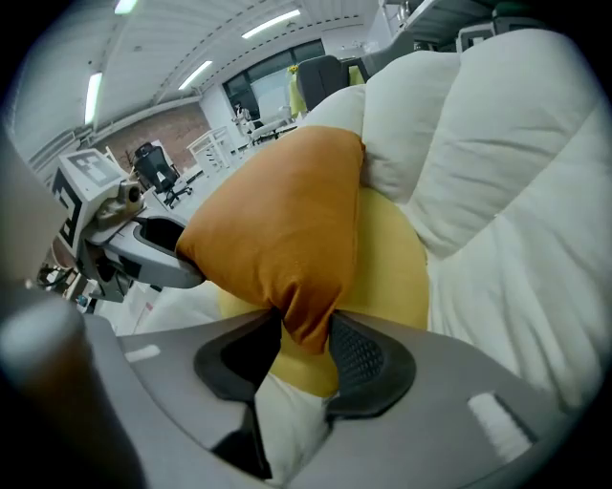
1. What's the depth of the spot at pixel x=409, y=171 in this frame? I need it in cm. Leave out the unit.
20.0
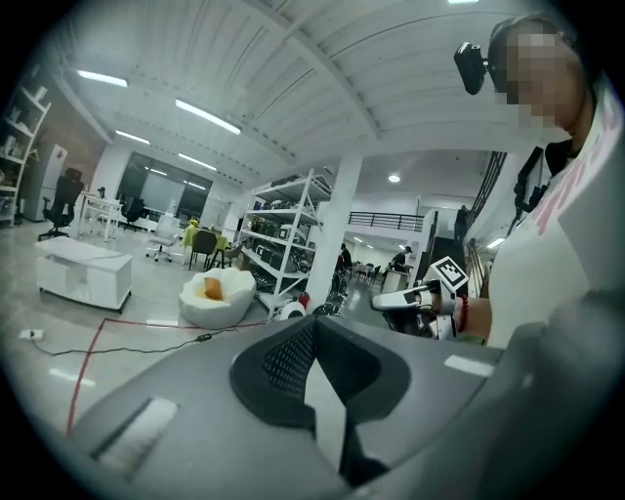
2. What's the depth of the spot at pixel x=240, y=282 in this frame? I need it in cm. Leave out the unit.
159.9
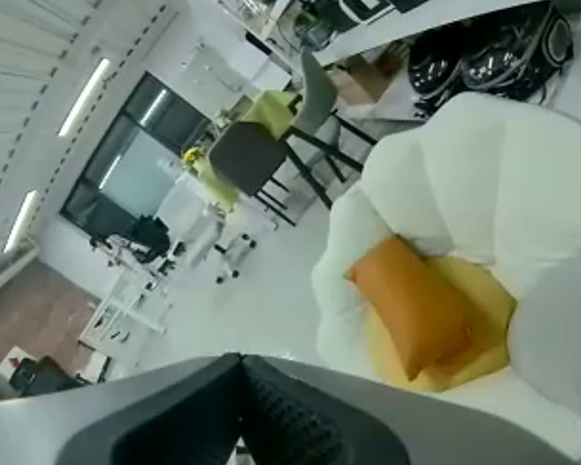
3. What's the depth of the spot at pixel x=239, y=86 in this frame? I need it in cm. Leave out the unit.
436.4
